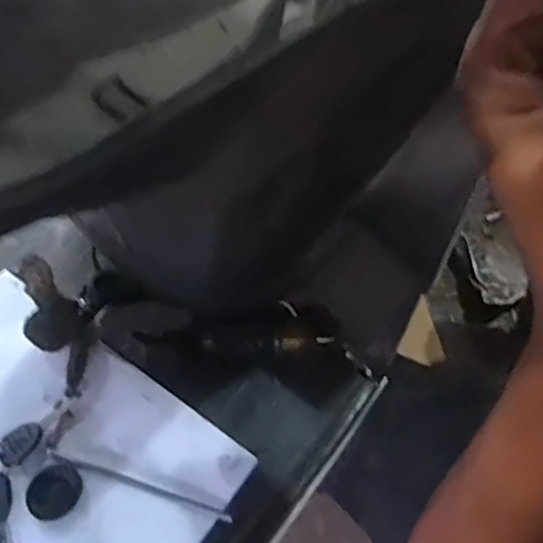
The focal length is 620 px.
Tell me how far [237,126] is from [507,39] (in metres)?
0.146

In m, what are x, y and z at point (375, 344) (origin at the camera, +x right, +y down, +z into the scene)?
(0.095, 0.066, 0.559)

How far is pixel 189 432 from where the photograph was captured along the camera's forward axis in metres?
0.507

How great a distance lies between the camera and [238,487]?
490 millimetres

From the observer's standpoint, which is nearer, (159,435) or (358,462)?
(159,435)

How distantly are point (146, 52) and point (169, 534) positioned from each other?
40.2cm

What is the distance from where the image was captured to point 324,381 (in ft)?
1.839

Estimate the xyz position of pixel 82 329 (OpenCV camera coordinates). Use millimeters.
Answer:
(-159, 49, 544)

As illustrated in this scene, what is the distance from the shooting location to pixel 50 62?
6.01 inches

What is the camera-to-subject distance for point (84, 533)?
19.12 inches

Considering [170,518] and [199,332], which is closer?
[170,518]

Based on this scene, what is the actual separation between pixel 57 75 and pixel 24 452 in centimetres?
42.8

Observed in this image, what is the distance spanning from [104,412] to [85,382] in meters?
0.030

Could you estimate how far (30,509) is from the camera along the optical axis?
495mm

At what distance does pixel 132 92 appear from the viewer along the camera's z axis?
0.160 metres

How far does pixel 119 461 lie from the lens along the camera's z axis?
505 mm

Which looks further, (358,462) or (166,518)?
(358,462)

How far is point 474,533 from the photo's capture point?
261 mm

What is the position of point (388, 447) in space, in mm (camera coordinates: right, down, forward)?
(123, 184, 648)

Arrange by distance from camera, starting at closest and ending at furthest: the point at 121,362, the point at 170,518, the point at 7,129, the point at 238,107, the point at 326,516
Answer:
1. the point at 7,129
2. the point at 238,107
3. the point at 170,518
4. the point at 121,362
5. the point at 326,516

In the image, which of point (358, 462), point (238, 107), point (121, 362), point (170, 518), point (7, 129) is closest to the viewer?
point (7, 129)

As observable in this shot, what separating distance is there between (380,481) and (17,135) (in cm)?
58.4

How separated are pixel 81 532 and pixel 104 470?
0.046 meters
